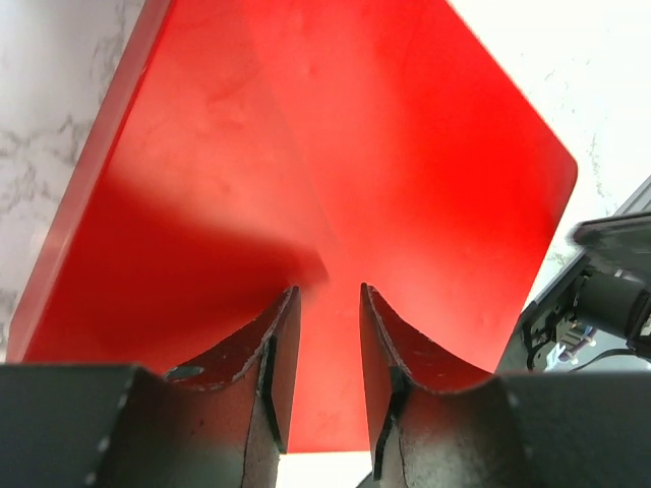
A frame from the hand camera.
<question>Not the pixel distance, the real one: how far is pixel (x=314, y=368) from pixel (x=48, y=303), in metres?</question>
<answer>Approx. 0.098 m.</answer>
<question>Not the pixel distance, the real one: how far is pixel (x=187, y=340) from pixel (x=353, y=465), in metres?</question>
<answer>Approx. 0.240 m.</answer>
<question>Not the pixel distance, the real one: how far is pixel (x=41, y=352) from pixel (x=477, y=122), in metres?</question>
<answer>Approx. 0.189 m.</answer>
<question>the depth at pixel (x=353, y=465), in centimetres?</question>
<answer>Approx. 31.3 cm.</answer>
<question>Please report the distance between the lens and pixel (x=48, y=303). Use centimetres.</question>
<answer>Approx. 10.6 cm.</answer>
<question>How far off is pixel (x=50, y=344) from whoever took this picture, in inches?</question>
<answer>Approx. 4.3 in.</answer>
